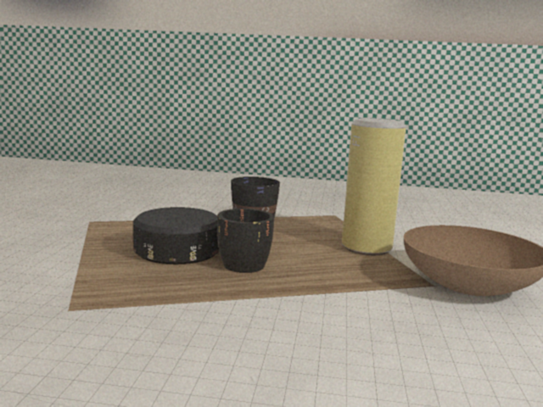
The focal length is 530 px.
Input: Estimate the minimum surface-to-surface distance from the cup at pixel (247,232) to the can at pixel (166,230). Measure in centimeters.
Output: About 0.7 cm.
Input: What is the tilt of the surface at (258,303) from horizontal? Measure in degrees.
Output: About 0°.
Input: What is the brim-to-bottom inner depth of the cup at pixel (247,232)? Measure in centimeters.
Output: About 4.2 cm.
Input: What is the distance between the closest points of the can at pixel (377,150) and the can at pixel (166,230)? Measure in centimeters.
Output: About 12.7 cm.
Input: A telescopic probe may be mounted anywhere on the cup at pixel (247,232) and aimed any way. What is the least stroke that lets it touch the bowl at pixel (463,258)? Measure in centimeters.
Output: About 11.6 cm.
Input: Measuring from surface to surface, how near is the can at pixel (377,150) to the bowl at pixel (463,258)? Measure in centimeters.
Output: About 2.9 cm.
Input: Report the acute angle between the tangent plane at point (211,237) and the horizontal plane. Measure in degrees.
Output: About 90°.
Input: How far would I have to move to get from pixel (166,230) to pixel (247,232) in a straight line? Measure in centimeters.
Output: About 7.6 cm.
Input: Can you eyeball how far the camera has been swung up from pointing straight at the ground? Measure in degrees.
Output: About 76°.
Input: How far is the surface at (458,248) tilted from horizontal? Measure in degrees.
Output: About 46°.
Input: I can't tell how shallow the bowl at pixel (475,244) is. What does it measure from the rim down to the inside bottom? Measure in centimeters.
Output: About 3.1 cm.
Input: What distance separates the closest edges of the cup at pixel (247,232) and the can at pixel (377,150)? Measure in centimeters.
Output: About 9.0 cm.
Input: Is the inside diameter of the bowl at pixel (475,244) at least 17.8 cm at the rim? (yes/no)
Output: No.
